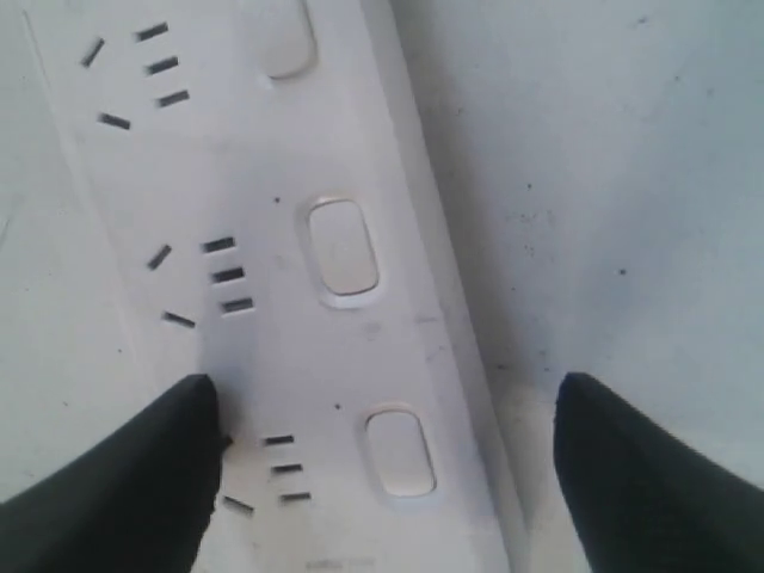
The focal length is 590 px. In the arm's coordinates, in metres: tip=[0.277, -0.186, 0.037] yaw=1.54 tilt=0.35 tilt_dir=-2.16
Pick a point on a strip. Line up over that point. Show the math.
Strip: pixel (276, 346)
Going straight down, the gripper lands at: (388, 416)
Offset right in the image ≈ -0.021 m
Offset up in the image ≈ 0.015 m
Image right, in the arm's axes = (cos(yaw), sin(yaw)) = (cos(1.54), sin(1.54)) = (0.031, 1.000)
Image up, in the arm's axes = (-sin(yaw), cos(yaw)) = (-1.000, 0.031)
Move = offset right × image right + offset up × image up = -0.021 × (0.031, 1.000) + 0.015 × (-1.000, 0.031) = (-0.016, -0.021) m
New position = tip + move = (0.277, -0.186) + (-0.016, -0.021) = (0.261, -0.207) m
Distance to move = √((-0.016)² + (-0.021)²) = 0.026 m
Lined up before moving (within 0.02 m)? 0.026 ≥ 0.02, so no
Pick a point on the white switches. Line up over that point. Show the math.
White switches: pixel (343, 247)
Going straight down, the gripper lands at: (388, 416)
Offset right in the image ≈ -0.007 m
Offset up in the image ≈ 0.036 m
Image right, in the arm's axes = (cos(yaw), sin(yaw)) = (cos(1.54), sin(1.54)) = (0.031, 1.000)
Image up, in the arm's axes = (-sin(yaw), cos(yaw)) = (-1.000, 0.031)
Move = offset right × image right + offset up × image up = -0.007 × (0.031, 1.000) + 0.036 × (-1.000, 0.031) = (-0.036, -0.006) m
New position = tip + move = (0.277, -0.186) + (-0.036, -0.006) = (0.241, -0.192) m
Distance to move = √((-0.036)² + (-0.006)²) = 0.036 m
Lined up before moving (within 0.02 m)? 0.036 ≥ 0.02, so no
